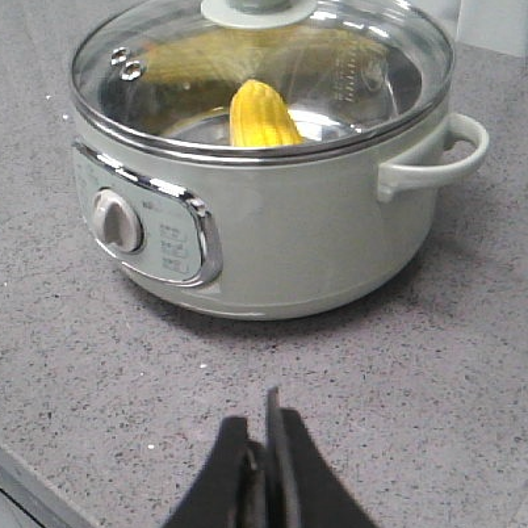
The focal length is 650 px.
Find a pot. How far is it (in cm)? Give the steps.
Position in the image: (247, 233)
Edges: (74, 153), (485, 153)
Size in the image = 485 - 74 = 411 px
Physical size ≈ 23.3 cm
Distance = focal length * physical size / size in the image = 650 * 23.3 / 411 = 36.8 cm
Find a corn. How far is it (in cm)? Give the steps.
Position in the image: (259, 117)
Edges: (230, 112), (288, 112)
Size in the image = 288 - 230 = 58 px
Physical size ≈ 4.3 cm
Distance = focal length * physical size / size in the image = 650 * 4.3 / 58 = 48.2 cm
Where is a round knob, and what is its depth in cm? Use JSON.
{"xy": [116, 223], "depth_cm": 37.8}
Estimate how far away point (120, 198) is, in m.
0.366
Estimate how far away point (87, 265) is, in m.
0.480
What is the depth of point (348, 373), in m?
0.398
